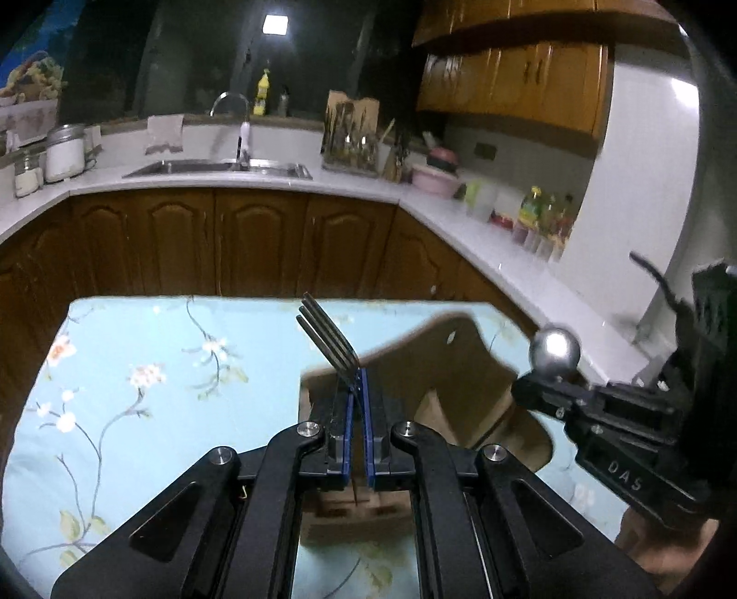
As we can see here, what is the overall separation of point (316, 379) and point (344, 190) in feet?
3.29

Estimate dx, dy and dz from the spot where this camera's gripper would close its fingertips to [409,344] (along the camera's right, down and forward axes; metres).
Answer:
(0.026, -0.015, 0.002)

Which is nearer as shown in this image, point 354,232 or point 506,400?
point 506,400

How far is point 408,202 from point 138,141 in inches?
58.44

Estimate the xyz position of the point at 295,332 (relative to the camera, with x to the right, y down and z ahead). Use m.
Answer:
(-0.078, 0.040, 0.369)

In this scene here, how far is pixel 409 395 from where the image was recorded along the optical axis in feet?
0.48

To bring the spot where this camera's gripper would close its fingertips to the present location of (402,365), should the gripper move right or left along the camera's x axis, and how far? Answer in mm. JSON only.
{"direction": "right", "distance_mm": 24}

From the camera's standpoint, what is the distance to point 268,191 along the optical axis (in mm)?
950

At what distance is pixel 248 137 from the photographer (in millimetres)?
1146

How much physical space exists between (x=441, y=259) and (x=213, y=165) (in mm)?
1119

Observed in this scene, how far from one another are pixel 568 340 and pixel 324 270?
111.2 cm

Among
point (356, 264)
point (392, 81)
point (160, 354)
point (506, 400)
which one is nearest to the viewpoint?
point (506, 400)

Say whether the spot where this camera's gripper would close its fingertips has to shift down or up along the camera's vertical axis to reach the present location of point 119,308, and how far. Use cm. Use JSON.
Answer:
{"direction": "up", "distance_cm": 2.7}

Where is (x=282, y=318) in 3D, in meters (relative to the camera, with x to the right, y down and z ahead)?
(-0.100, 0.022, 0.387)

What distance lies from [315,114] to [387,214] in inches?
32.60

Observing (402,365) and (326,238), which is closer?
(402,365)

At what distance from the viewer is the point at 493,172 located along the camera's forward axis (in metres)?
1.24

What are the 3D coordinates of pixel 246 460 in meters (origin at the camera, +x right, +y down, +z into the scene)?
(-0.031, 0.044, 0.067)

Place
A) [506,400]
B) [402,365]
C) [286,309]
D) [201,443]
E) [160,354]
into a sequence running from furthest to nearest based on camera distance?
1. [286,309]
2. [160,354]
3. [201,443]
4. [506,400]
5. [402,365]

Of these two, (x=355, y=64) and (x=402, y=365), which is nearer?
(x=402, y=365)

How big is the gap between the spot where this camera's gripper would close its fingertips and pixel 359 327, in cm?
27.4

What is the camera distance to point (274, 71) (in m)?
1.16

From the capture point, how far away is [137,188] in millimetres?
769

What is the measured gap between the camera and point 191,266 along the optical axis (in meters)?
1.02

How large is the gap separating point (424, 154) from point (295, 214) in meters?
0.96

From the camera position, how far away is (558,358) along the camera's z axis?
0.14 meters

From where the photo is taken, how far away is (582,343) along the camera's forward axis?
1.338 feet
